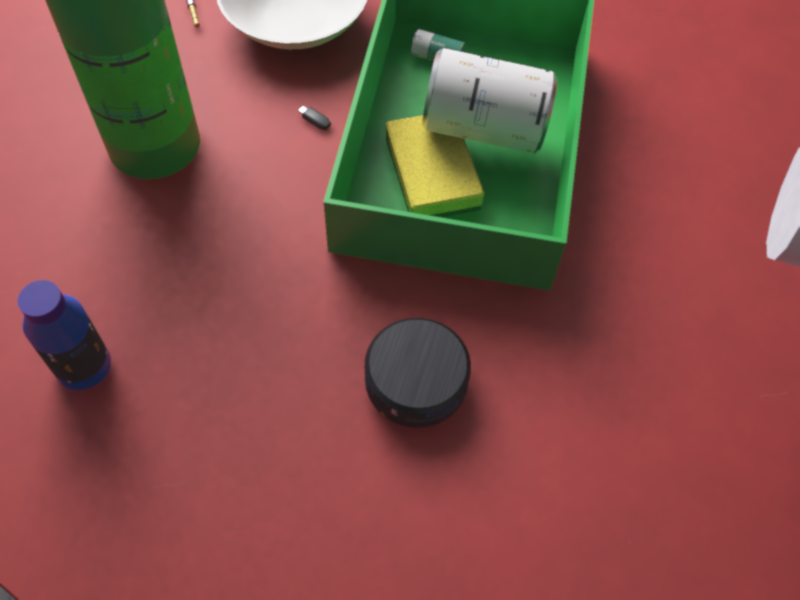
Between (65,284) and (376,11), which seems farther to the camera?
(376,11)

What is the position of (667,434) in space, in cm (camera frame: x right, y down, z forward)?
(21.5, 10.8, 71.1)

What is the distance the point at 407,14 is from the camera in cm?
92.3

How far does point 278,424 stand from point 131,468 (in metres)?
0.117

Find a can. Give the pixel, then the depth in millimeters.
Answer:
(489, 101), 768 millimeters

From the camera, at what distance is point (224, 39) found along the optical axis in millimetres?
919

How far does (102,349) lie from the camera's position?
70.7cm

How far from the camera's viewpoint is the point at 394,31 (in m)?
0.926

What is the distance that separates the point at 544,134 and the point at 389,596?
408 mm

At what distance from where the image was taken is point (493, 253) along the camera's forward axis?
743 millimetres

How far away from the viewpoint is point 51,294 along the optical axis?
2.086ft

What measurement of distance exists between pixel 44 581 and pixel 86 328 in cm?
18.6

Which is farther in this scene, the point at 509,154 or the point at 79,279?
the point at 509,154

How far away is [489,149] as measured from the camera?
0.850 m

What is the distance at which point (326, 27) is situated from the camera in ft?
3.036

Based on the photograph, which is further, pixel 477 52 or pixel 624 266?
pixel 477 52

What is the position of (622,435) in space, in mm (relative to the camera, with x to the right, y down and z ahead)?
(178, 109, 709)

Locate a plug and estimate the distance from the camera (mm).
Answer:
(315, 118), 857 mm

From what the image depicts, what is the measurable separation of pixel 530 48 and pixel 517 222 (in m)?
0.222
